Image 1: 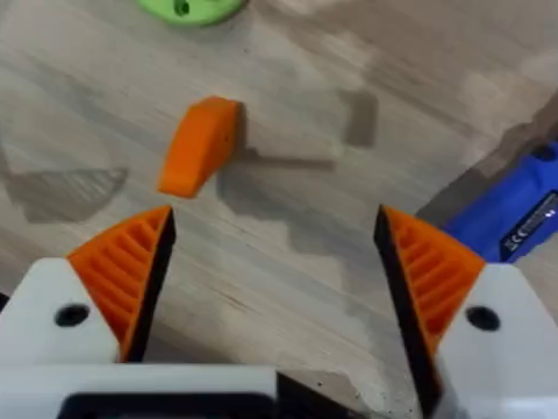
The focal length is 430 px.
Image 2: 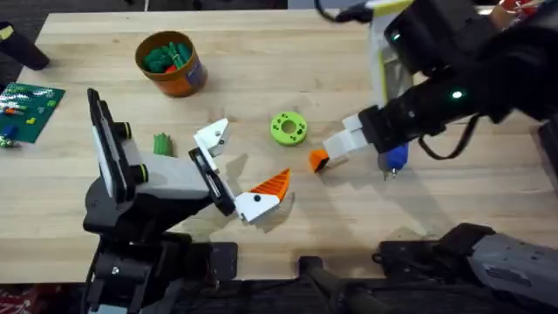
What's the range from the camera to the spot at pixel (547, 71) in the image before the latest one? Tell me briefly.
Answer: 10 in or so.
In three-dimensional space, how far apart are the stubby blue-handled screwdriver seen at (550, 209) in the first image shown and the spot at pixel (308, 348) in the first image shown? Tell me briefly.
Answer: Close to 8 in.
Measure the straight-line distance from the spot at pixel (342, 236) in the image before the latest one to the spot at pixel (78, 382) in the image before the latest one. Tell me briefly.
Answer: Roughly 10 in.
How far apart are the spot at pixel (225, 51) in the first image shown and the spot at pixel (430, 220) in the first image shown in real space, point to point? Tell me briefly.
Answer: approx 7 in
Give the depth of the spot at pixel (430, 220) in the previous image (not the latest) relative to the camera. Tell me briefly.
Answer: 12 in, roughly.
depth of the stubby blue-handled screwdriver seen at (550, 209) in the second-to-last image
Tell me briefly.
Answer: It's roughly 10 in from the lens.
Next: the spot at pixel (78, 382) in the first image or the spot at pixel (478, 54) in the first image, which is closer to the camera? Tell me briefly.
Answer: The closer one is the spot at pixel (78, 382) in the first image.
